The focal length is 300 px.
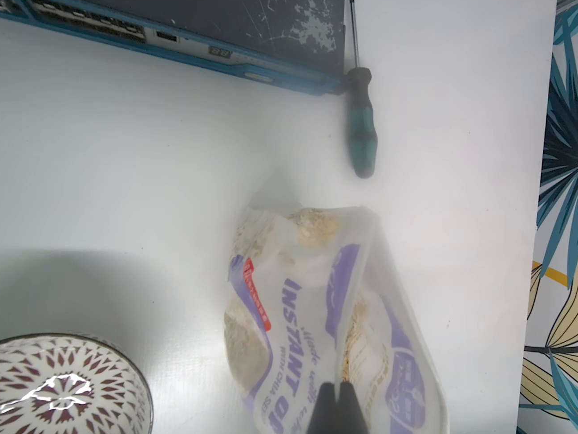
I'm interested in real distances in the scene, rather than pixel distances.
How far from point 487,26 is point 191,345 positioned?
509 millimetres

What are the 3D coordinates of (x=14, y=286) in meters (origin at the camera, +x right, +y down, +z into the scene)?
(-0.182, 0.045, 0.232)

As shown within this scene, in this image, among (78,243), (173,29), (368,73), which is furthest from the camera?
(368,73)

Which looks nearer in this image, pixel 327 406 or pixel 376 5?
pixel 327 406

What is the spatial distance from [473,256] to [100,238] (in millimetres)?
419

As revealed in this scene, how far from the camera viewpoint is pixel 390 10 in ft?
1.069

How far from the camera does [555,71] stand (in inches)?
18.16

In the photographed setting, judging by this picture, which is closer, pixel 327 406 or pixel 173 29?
pixel 327 406

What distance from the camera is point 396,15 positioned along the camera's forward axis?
1.077 feet

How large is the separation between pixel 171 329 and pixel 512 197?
1.542 feet

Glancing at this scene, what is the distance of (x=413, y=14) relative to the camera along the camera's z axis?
33.6 cm

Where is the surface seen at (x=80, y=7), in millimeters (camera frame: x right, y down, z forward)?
(-124, -119, 206)

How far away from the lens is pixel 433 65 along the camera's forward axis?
348 mm

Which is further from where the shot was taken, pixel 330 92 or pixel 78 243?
pixel 330 92

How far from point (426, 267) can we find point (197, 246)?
26.7 centimetres

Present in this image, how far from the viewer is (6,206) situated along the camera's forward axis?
23.0 cm

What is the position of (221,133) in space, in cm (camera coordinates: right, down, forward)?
(-5.6, -6.7, 27.2)

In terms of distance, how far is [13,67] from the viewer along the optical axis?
229 millimetres

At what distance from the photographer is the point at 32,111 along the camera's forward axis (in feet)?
0.764

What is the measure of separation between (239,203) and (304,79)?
11.8 cm

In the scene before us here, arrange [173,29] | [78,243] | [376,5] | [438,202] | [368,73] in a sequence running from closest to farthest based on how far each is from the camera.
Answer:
1. [173,29]
2. [78,243]
3. [368,73]
4. [376,5]
5. [438,202]

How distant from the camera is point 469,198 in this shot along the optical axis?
1.234 ft

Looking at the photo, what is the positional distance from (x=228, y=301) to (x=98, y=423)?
114mm
